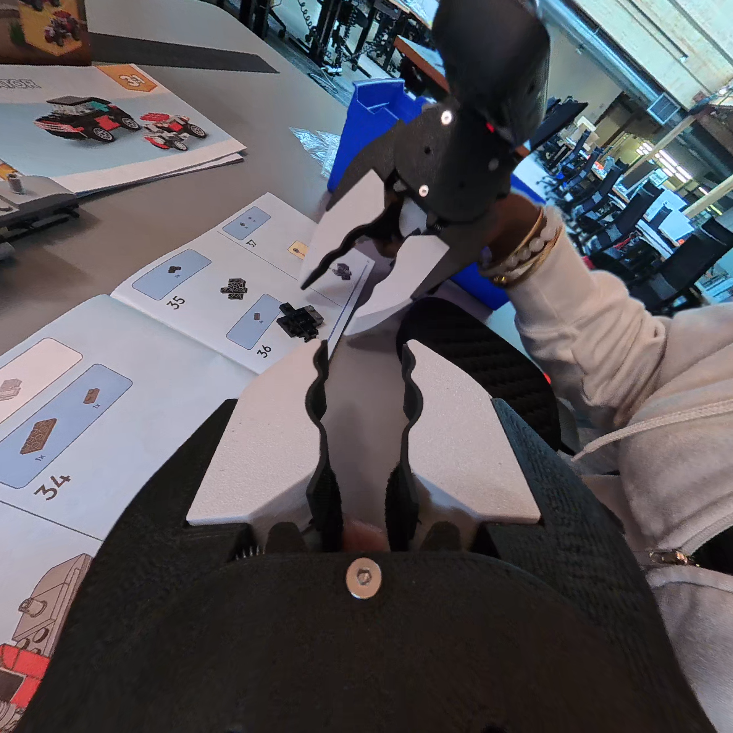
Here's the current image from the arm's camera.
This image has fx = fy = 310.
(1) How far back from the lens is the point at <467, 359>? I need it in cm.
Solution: Estimated at 27.8 centimeters.
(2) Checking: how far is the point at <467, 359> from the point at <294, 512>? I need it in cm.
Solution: Roughly 23.9 centimeters.
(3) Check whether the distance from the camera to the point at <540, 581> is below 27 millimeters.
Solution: No
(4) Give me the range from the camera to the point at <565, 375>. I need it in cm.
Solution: That's 31.5 centimeters.
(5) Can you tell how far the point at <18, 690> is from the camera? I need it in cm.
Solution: 9.3 centimeters from the camera.
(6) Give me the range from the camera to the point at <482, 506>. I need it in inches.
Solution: The depth is 2.5 inches.
